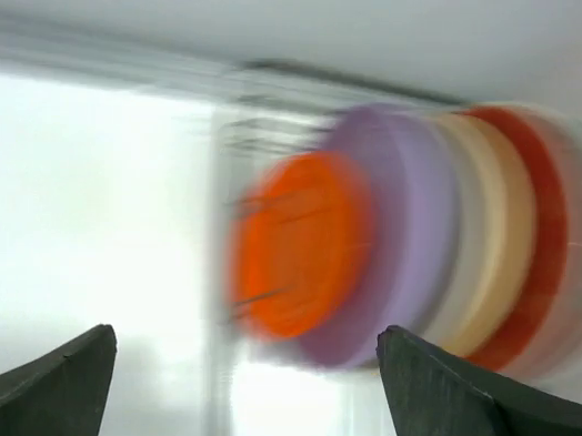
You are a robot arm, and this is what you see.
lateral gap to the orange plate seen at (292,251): right by 3.2 centimeters
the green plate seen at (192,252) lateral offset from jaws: no green plate visible
